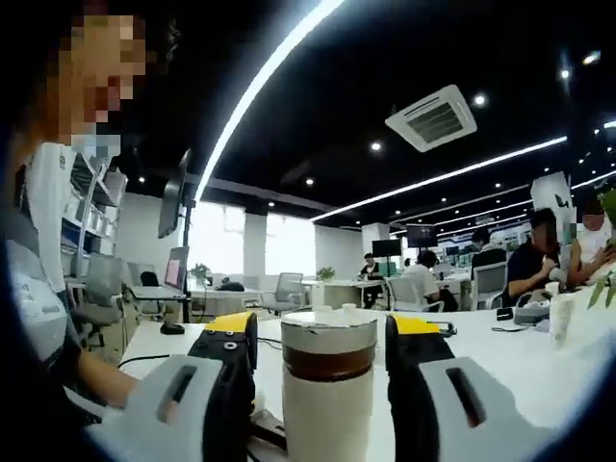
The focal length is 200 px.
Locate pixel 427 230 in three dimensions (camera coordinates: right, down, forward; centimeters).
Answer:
(176.2, 5.9, 290.1)

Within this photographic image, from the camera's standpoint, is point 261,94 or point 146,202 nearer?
point 261,94

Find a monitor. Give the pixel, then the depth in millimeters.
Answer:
(174,207), 706 millimeters

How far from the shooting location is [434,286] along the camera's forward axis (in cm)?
193.3

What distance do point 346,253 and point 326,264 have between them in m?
0.719

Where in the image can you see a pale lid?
[328,328]

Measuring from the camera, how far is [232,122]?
2.032 meters

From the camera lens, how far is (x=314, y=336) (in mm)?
84

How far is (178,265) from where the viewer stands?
2.719 ft

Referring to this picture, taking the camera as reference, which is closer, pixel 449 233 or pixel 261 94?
pixel 261 94

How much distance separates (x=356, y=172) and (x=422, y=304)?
2.759m

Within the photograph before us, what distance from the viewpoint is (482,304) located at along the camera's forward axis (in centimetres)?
142.7

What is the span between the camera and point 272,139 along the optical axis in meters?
2.843

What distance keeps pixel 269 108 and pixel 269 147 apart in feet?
2.776

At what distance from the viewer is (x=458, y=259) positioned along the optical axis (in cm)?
481.1

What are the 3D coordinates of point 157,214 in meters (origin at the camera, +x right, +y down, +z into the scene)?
(-3.440, -0.273, 3.390)

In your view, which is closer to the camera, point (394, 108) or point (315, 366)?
point (315, 366)

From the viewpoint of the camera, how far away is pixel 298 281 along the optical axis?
305.5 cm

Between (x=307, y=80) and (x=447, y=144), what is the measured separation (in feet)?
8.193
